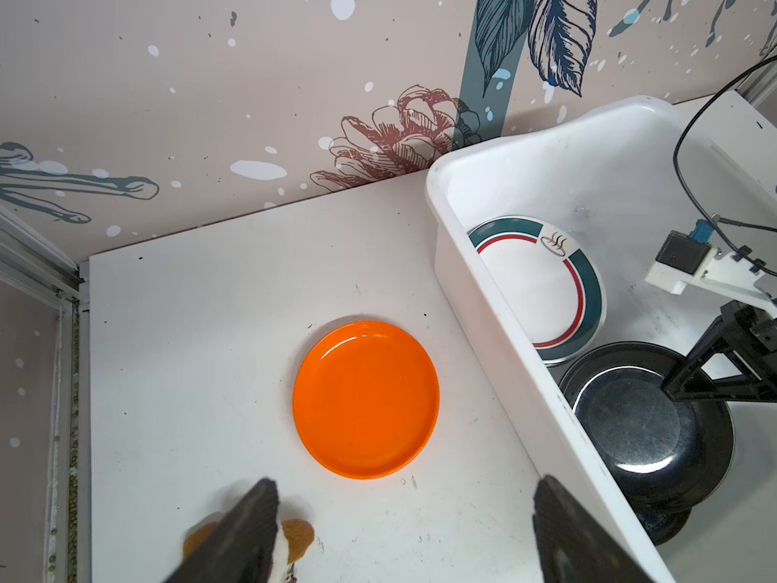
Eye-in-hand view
**Turning the photo upside down by spinning it 180 degrees, on which side would the black plate near (665, 444) appear, right or left?
a) left
b) right**
a

**Assuming grippers parked at each side edge of the image and the closer one picks things up, will the right gripper pick up the black plate near (665, 444)?
a) no
b) yes**
b

